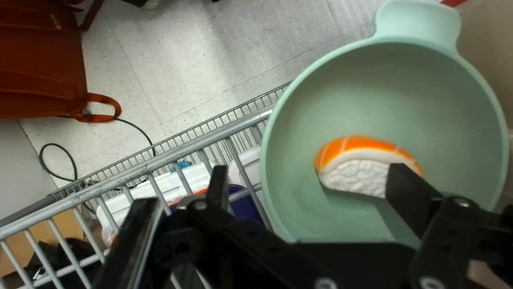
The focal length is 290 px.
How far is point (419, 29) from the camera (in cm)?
13.2
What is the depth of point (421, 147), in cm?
15.8
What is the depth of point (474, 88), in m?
0.135
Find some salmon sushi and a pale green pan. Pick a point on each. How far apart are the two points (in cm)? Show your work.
Salmon sushi: at (355, 157), depth ≈ 16.4 cm
Pale green pan: at (394, 89), depth ≈ 15.3 cm
Difference across the image ≈ 3.9 cm
Depth difference = 16.4 − 15.3 = 1.1 cm
Straight-line distance = √(difference across the image² + depth difference²) = √(3.9² + 1.1²) = 4.1 cm
